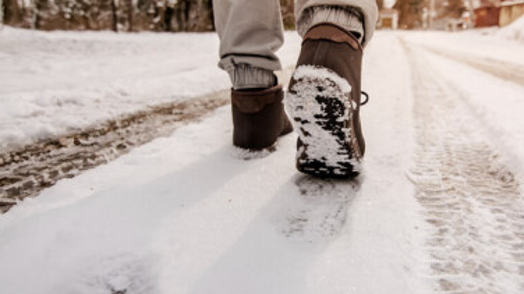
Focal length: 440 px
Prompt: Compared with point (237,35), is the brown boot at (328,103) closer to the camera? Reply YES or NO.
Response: YES

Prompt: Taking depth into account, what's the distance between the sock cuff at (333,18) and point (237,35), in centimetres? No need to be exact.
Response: around 18 centimetres

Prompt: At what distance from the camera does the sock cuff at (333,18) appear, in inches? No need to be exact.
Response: around 29 inches

